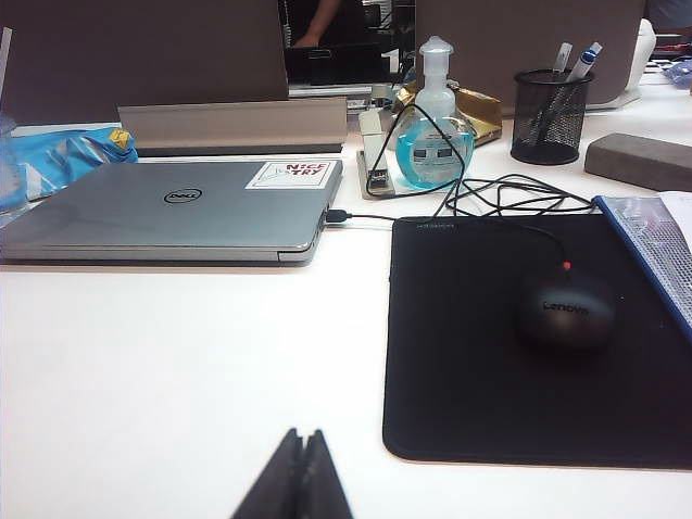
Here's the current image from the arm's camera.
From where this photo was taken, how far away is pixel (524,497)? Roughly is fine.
24 cm

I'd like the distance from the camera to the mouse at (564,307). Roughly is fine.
31 cm

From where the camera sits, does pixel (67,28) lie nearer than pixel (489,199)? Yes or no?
no

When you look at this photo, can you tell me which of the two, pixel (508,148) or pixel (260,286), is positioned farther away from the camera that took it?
pixel (508,148)

